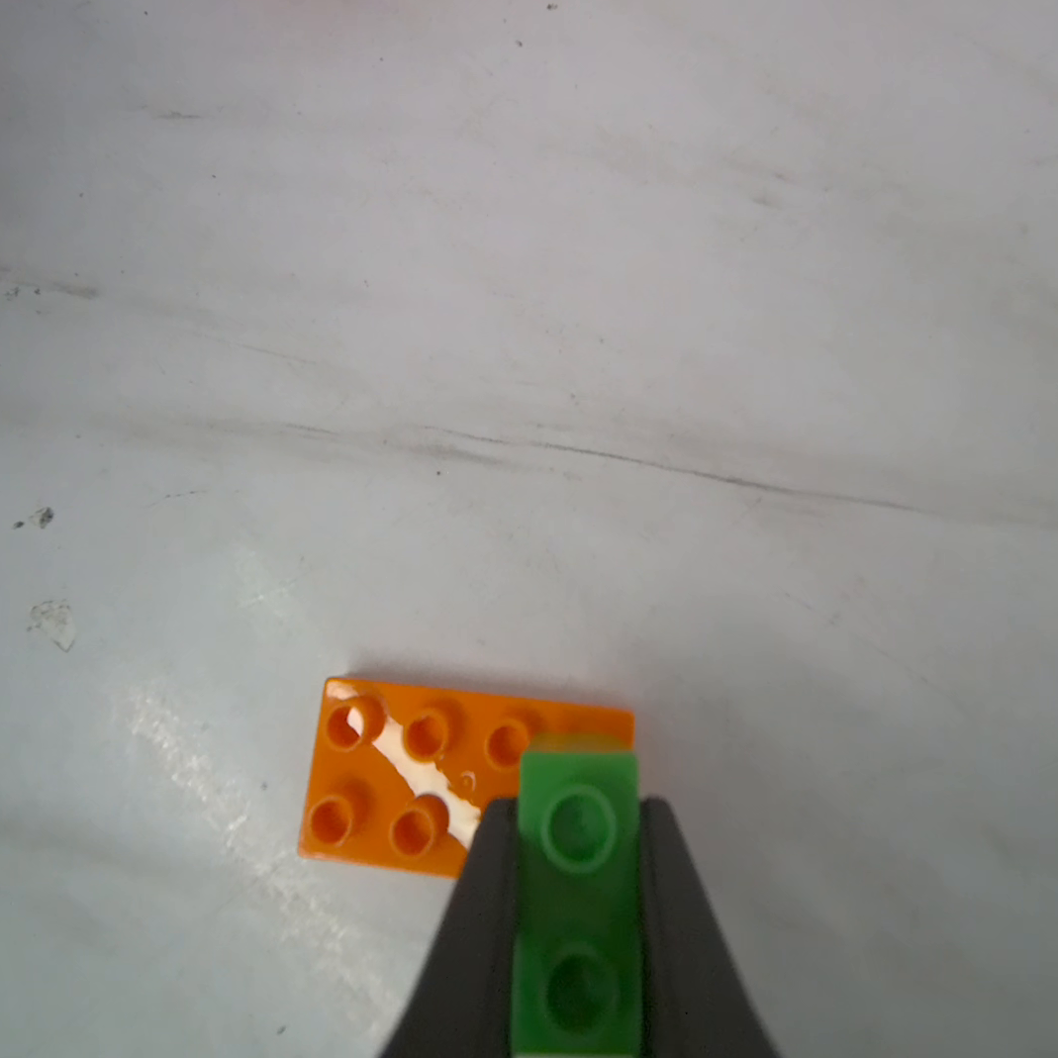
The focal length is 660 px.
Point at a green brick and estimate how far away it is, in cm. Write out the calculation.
Location: (579, 813)
Edge pixels: (518, 901), (638, 904)
Size in pixels = √((638 - 518)² + (904 - 901)²) = 120 px
Real size ≈ 1.5 cm
Depth = focal length · real size / size in pixels = 660 · 1.5 / 120 = 8.2 cm
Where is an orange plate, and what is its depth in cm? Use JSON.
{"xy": [414, 751], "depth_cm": 12.6}
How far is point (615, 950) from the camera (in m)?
0.079
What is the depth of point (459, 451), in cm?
15.5
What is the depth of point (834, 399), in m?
0.152
